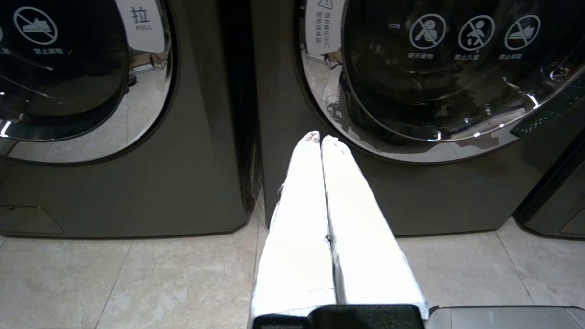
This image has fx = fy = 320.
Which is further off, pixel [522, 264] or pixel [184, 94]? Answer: Pixel [522, 264]
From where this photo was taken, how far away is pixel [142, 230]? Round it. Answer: 32 inches
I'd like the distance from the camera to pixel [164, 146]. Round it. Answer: 25 inches
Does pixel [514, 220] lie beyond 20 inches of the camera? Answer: Yes
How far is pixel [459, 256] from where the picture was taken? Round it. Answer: 33 inches
